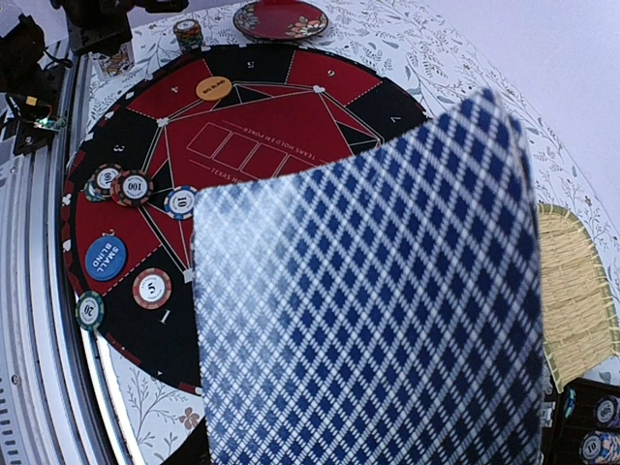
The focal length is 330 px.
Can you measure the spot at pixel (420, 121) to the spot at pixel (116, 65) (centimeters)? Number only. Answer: 43.5
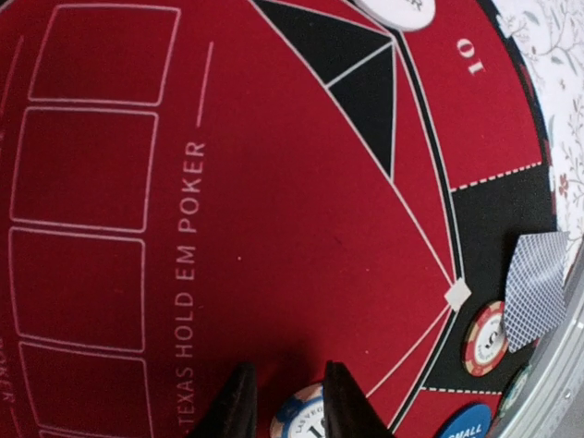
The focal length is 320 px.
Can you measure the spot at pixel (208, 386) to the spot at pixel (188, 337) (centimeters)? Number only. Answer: 1.9
